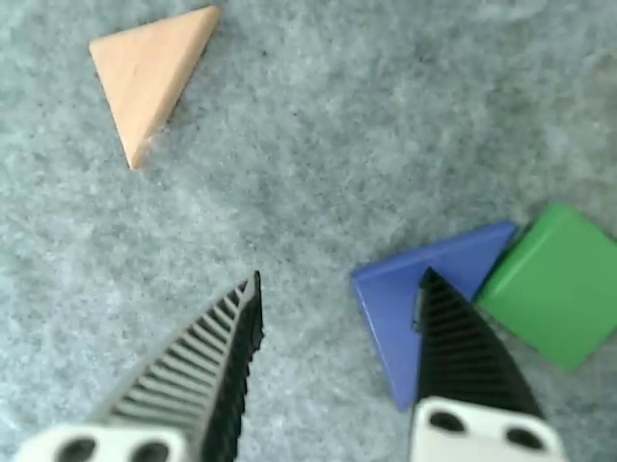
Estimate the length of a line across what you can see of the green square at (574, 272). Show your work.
Real size ≈ 3.5 cm
Edge pixels: (523, 338), (605, 235)
Size in the image = √((605 − 523)² + (338 − 235)²) = 132 px
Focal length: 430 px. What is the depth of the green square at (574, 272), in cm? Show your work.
Depth = focal length × real size / size in the image = 430 × 3.5 / 132 = 11.4 cm
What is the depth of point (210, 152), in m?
0.128
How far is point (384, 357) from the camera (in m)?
0.132
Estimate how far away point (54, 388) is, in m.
0.152
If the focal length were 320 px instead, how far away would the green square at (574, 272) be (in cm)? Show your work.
Depth = focal length × real size / size in the image = 320 × 3.5 / 132 = 8.5 cm
